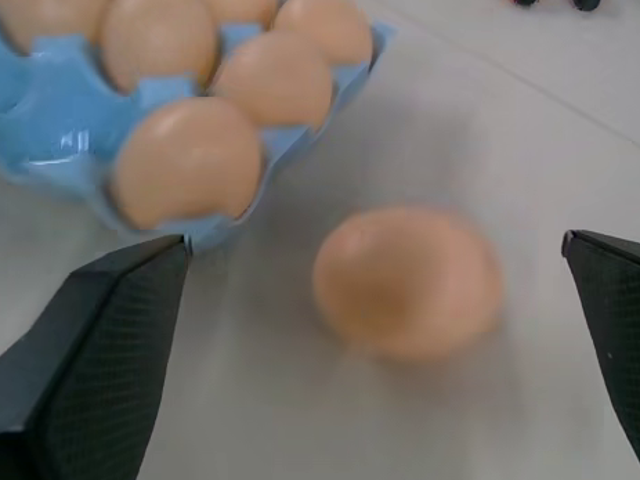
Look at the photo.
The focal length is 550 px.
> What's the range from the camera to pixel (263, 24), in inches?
It's about 8.9 inches away.
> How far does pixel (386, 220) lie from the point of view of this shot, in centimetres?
I'd say 15.2 centimetres.
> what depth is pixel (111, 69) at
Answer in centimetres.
The camera is 19.9 centimetres from pixel (111, 69).
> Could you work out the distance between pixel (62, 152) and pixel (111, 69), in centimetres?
That's roughly 3.5 centimetres.
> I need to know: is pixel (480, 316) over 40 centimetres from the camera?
Nope.
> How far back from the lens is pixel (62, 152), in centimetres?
It's roughly 19.3 centimetres from the lens.
